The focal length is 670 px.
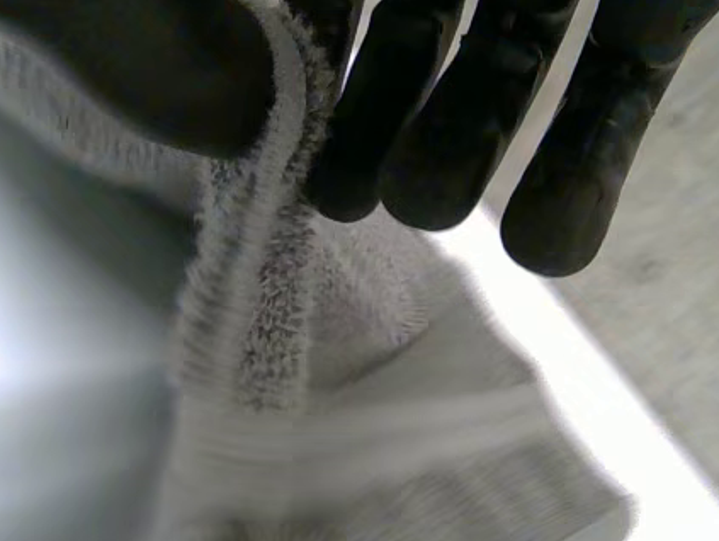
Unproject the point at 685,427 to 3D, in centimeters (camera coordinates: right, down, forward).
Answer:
(26.8, 13.0, 55.5)

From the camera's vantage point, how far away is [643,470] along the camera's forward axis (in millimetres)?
497

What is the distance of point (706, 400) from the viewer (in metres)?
0.546

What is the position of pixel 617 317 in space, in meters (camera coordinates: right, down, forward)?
(0.221, 0.040, 0.578)

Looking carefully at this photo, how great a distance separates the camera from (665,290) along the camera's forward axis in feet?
1.824

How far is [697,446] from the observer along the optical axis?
0.552 metres

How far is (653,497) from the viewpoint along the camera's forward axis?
0.481 metres

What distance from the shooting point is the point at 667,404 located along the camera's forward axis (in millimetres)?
562

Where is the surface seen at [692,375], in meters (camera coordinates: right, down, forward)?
(0.271, 0.085, 0.550)

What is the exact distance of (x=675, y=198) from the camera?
0.546 m

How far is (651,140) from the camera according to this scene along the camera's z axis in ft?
1.811

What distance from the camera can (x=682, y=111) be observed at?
1.765 ft
